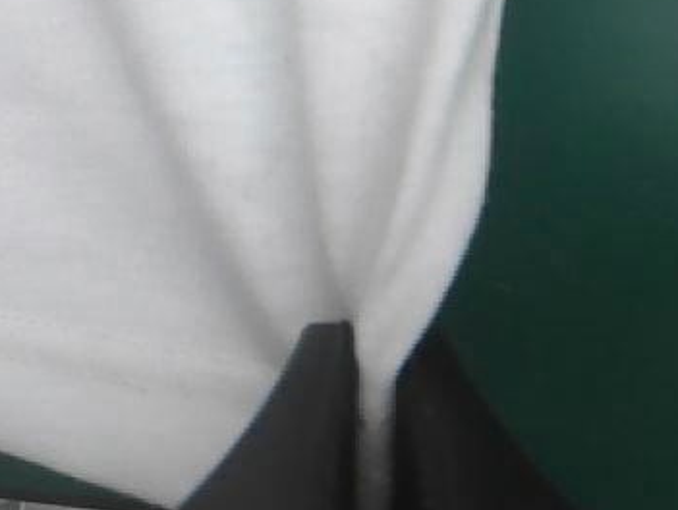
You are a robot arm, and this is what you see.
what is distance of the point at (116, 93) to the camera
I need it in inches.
around 6.3 inches
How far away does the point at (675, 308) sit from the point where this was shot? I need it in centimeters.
around 16.0 centimeters
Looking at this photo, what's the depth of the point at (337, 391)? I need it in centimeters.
around 10.1 centimeters
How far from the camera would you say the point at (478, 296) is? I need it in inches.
around 6.5 inches
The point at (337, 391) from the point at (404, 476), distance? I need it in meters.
around 0.011 meters
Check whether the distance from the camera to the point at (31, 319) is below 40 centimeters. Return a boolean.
true
